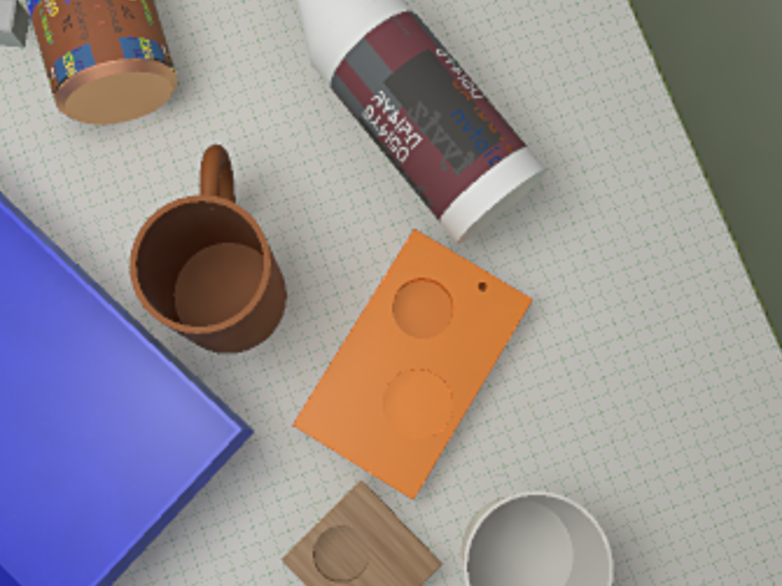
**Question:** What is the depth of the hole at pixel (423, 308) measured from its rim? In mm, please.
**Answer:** 7

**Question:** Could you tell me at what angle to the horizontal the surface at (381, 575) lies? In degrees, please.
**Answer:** 1

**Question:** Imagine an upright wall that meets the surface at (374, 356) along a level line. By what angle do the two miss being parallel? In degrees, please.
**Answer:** 90

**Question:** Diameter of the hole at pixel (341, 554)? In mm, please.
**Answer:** 30

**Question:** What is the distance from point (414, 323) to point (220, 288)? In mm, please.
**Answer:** 110

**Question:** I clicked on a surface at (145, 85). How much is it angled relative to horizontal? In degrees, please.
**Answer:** 90

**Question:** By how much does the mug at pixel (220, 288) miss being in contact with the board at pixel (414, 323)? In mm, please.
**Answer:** 37

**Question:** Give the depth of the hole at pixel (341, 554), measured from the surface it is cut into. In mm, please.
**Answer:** 8

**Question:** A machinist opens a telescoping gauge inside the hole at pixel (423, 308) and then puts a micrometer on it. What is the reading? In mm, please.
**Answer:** 33

